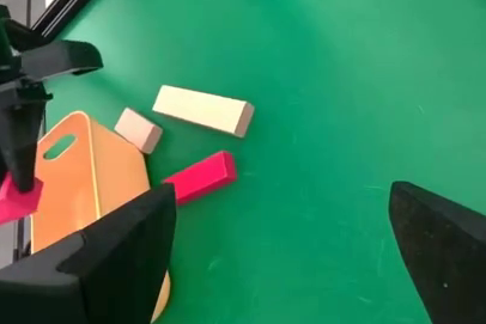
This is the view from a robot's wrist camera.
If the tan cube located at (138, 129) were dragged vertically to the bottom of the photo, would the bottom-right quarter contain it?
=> no
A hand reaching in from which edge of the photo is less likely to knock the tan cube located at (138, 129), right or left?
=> right
